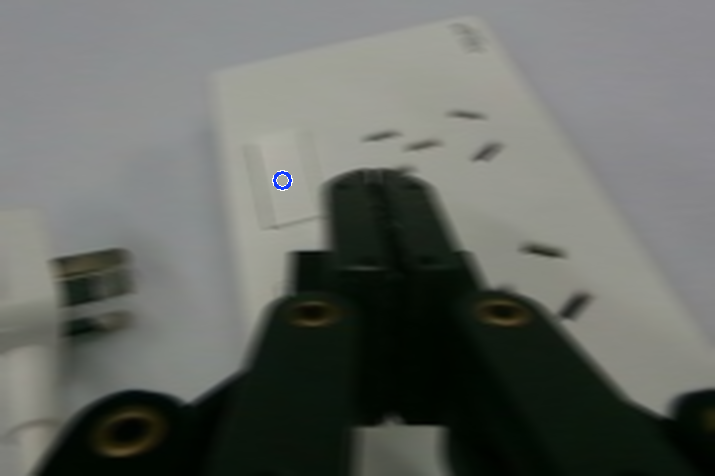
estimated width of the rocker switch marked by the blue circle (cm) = 1.4
